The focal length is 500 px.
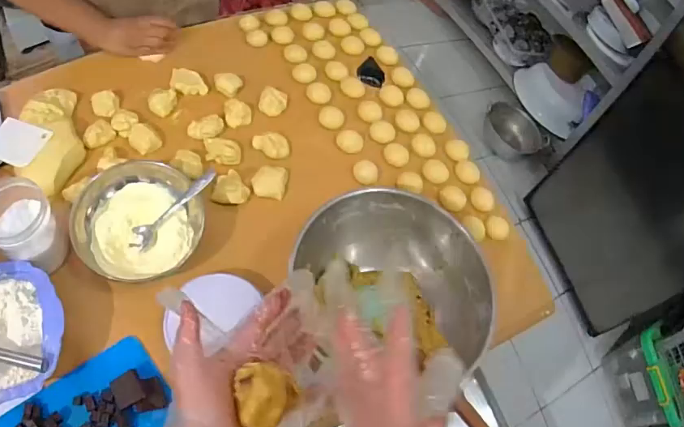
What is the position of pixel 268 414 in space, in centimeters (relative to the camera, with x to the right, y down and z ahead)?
(-4.8, 13.9, 32.4)

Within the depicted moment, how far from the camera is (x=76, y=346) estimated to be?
1.798ft

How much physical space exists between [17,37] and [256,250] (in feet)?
4.999

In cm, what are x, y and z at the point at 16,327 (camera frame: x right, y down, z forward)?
(-38.4, 12.6, 48.9)

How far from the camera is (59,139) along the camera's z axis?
25.59 inches

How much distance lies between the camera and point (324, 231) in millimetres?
646

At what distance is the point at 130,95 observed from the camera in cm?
74.0

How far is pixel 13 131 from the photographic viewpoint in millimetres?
644

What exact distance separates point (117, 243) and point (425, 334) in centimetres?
41.5

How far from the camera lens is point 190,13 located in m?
0.855

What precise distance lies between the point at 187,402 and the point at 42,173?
19.28 inches

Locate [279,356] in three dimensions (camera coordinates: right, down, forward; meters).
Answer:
(-0.049, 0.114, 0.384)

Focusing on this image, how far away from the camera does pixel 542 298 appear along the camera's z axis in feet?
2.432

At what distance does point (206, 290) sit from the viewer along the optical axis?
1.872ft

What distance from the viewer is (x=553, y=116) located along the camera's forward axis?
184.5 cm
